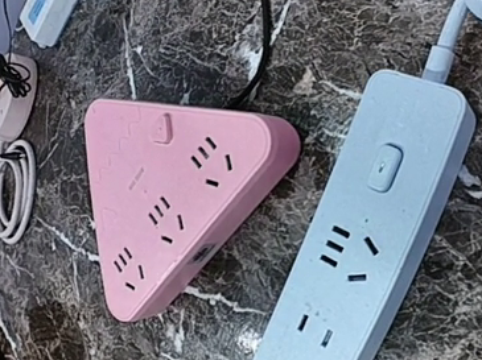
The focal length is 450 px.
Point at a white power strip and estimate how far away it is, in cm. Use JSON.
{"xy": [407, 144], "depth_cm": 16.5}
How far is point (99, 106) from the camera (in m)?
0.256
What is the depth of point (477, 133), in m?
0.175
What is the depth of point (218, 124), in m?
0.214
